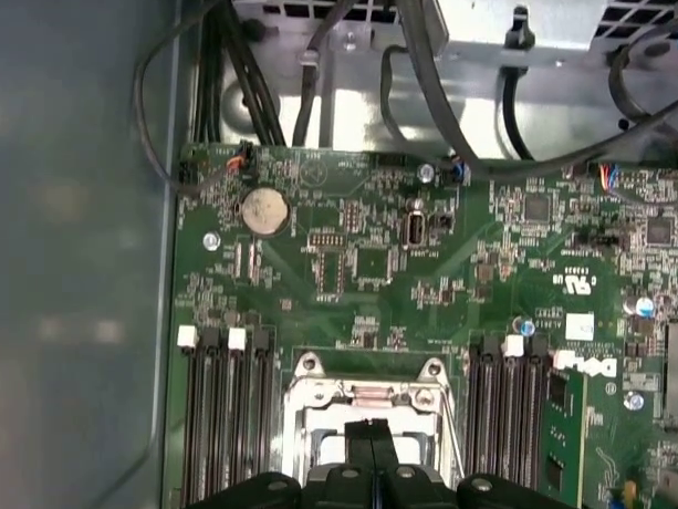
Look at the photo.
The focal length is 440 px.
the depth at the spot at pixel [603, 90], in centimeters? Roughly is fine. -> The spot at pixel [603, 90] has a depth from the camera of 22 centimeters.
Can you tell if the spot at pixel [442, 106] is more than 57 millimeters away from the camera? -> Yes
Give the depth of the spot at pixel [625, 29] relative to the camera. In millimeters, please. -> From the lens, the spot at pixel [625, 29] is about 199 millimeters away.
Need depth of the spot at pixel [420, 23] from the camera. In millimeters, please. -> Along the camera's viewing axis, the spot at pixel [420, 23] is 127 millimeters out.
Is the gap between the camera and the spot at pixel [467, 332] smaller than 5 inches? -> No
